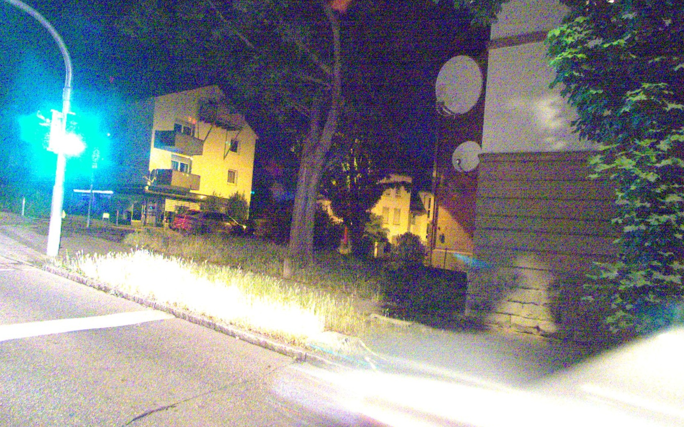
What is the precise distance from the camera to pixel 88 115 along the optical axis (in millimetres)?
33399

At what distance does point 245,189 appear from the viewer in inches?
1478

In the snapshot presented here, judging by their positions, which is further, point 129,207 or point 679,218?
point 129,207

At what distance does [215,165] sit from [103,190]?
28.7 ft

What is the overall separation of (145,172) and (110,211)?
16.9ft

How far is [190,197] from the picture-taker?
1479 inches

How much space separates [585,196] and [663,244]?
3.09 m

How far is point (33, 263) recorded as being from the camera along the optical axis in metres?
8.12

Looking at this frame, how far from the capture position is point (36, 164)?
37.4 m

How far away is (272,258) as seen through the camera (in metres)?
11.7

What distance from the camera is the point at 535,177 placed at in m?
6.99

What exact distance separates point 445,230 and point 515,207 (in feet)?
49.1

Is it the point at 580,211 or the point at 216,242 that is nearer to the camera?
the point at 580,211

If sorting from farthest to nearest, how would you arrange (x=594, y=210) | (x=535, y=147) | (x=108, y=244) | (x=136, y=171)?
(x=136, y=171) → (x=108, y=244) → (x=535, y=147) → (x=594, y=210)

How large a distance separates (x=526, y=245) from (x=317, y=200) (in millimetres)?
6750

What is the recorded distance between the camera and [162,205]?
100 ft

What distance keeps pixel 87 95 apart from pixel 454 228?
1301 inches

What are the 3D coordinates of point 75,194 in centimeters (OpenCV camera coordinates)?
(-2248, -153, 3372)

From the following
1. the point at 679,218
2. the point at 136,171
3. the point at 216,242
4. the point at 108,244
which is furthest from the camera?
the point at 136,171

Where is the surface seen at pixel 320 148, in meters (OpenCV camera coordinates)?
(-0.61, -1.79, 11.68)

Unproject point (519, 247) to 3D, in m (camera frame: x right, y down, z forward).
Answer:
(3.03, 0.57, 7.01)

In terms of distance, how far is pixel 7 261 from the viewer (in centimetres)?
812

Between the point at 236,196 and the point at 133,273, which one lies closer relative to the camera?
the point at 133,273
